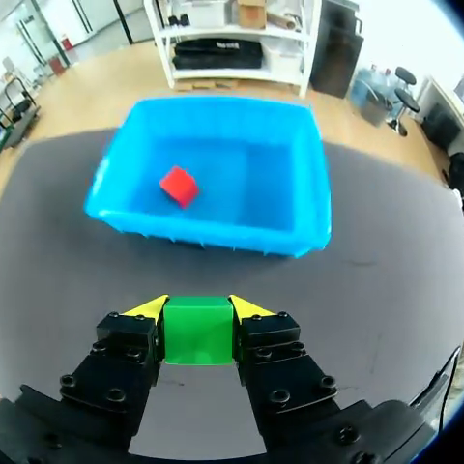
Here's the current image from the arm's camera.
Q: gripper aperture needed for the red cube near (179, 185) (millimeters)?
A: 42
Q: Could you work out the distance between the blue plastic box near (302, 201) and the red cube near (179, 185) (millimeters)?
A: 135
Q: Of the green cube near (197, 330) and the red cube near (179, 185), which one is farther from the camera?
A: red cube
Q: What's the range from the camera to the blue plastic box near (302, 201) (millimeters)?
A: 205
